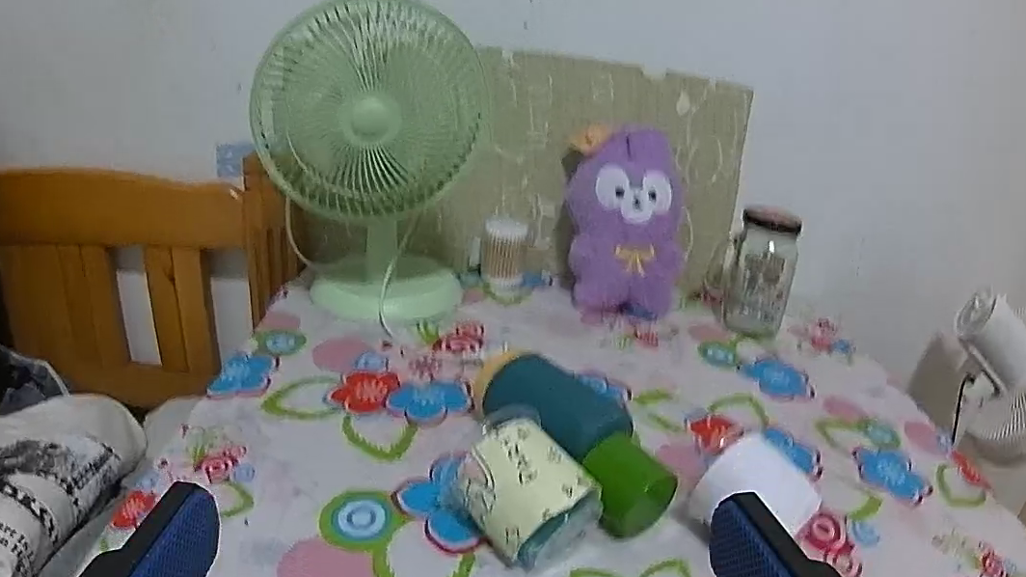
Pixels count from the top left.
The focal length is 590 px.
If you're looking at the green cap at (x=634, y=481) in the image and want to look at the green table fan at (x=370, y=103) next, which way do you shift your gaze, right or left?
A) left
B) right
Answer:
A
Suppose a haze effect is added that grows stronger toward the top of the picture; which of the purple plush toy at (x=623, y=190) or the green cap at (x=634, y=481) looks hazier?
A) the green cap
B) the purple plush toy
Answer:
B
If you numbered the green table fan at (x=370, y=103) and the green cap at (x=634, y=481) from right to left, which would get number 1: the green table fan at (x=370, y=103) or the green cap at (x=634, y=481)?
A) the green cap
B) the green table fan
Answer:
A
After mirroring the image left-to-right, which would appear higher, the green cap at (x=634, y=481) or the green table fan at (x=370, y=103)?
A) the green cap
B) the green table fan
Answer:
B
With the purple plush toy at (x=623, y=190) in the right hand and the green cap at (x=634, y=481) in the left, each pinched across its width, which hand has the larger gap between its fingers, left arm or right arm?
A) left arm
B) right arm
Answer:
B
